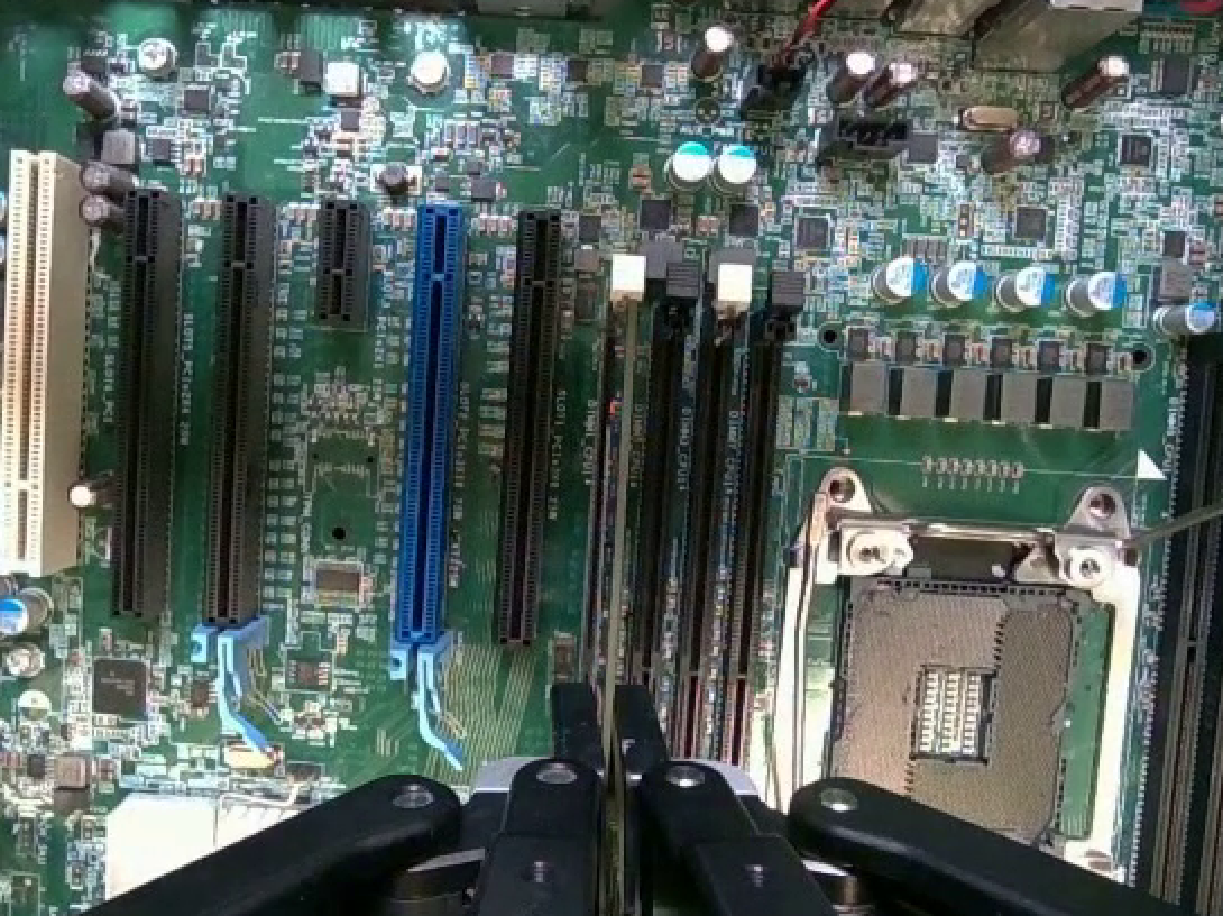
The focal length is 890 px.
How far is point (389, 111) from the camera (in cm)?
18.8
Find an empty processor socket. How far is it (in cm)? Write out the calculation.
Location: (963, 685)
Opposite edges: (840, 684), (1055, 717)
Size in the image = √((1055 - 840)² + (717 - 684)²) = 218 px
True size ≈ 4.8 cm
Distance = focal length · true size / size in the image = 890 · 4.8 / 218 = 19.6 cm
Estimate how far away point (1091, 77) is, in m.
0.176
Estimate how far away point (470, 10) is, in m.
0.187
